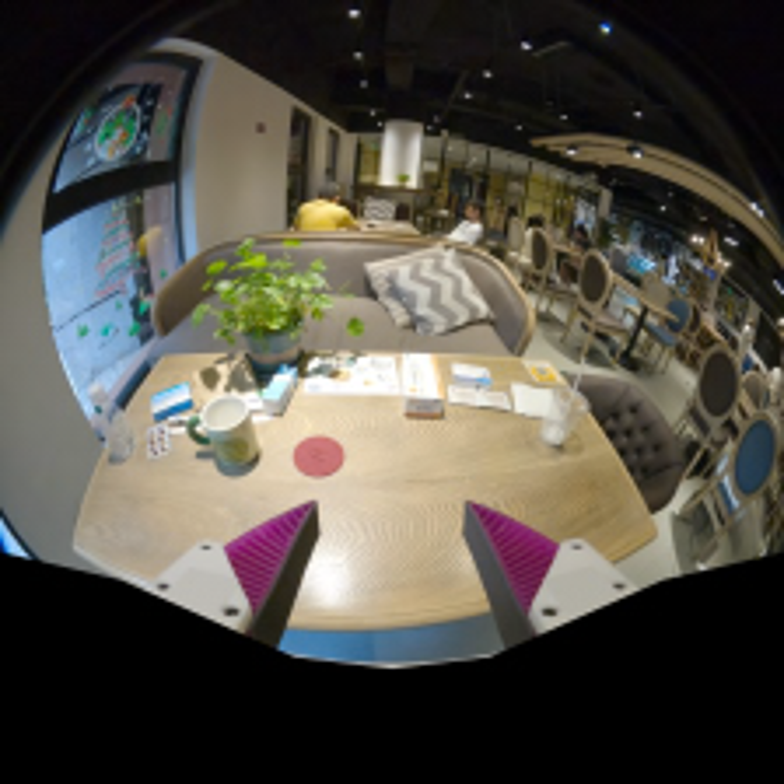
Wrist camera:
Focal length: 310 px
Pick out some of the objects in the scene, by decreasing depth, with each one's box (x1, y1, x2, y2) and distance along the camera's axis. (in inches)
potted green plant: [595, 217, 612, 252], 179.9 in
chevron throw pillow: [364, 196, 396, 220], 135.5 in
gray sofa: [150, 231, 536, 360], 57.3 in
chevron throw pillow: [364, 245, 444, 329], 57.2 in
chevron throw pillow: [388, 252, 494, 336], 53.1 in
white paper sheet: [301, 357, 399, 396], 27.7 in
white paper sheet: [511, 382, 553, 416], 26.9 in
blue and white box: [259, 368, 298, 416], 23.0 in
potted green plant: [192, 238, 332, 371], 21.8 in
blue and white box: [150, 382, 192, 420], 21.1 in
clear plastic cup: [539, 385, 588, 444], 20.6 in
red round coaster: [294, 438, 343, 476], 20.0 in
playing card: [147, 424, 172, 458], 18.6 in
white mug: [189, 396, 259, 469], 16.3 in

